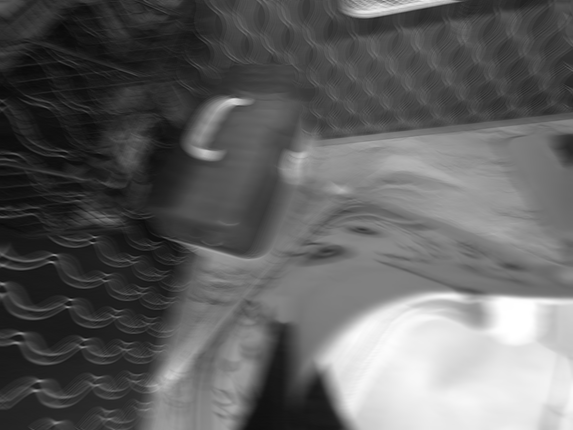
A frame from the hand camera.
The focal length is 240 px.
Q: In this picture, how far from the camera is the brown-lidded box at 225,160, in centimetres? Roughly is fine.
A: Looks like 36 centimeters.
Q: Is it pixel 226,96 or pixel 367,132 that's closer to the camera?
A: Looks like pixel 226,96.
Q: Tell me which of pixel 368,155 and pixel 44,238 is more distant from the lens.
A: Pixel 368,155 is farther.
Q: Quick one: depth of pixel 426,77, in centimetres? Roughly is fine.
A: Looks like 48 centimeters.
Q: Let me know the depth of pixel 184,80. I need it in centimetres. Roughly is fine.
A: Approximately 53 centimeters.
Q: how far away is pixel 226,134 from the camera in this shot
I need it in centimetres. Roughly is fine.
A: I'd say 38 centimeters.
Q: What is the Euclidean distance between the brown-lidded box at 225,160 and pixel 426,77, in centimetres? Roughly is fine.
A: 45 centimeters or so.
